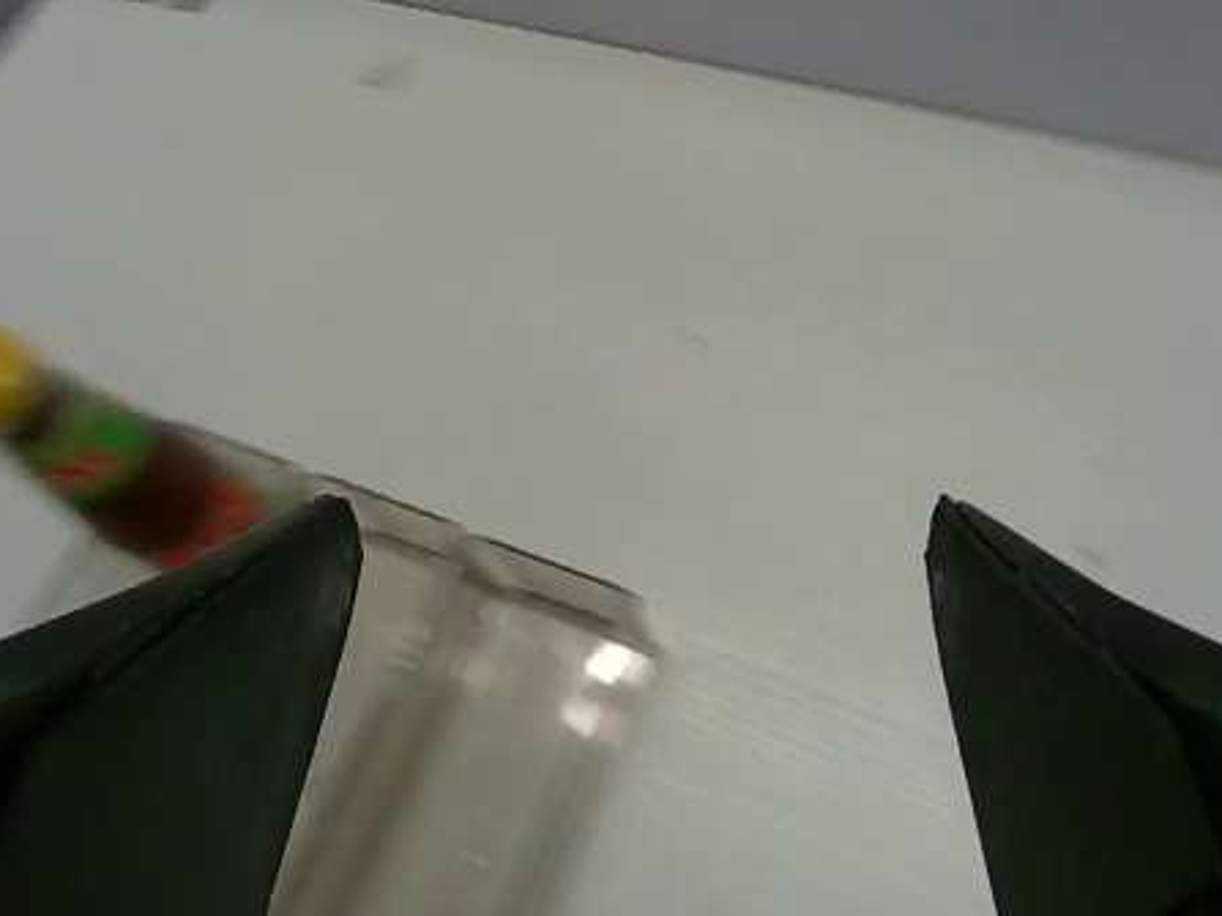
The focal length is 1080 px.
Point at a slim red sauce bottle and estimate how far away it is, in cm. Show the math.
Location: (113, 460)
Edges: (52, 497), (122, 402)
Size in the image = √((122 - 52)² + (497 - 402)²) = 118 px
Actual size ≈ 4.2 cm
Distance from the camera = focal length × actual size / size in the image = 1080 × 4.2 / 118 = 38.4 cm
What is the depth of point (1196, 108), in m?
0.506
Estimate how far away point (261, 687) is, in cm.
11.8
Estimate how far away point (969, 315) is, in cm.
51.4
